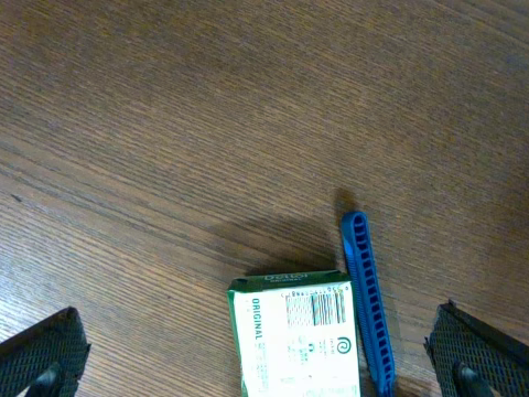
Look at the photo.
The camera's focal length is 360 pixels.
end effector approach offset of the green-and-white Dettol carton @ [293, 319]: 4.6 centimetres
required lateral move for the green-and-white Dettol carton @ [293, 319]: right
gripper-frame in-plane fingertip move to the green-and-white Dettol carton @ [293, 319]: right: 1.5 centimetres and down: 4.3 centimetres
